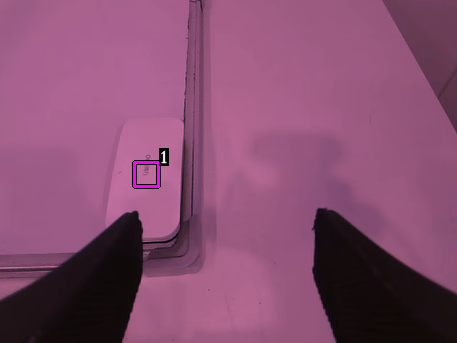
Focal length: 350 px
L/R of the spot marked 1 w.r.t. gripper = left
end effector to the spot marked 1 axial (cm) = 17.9
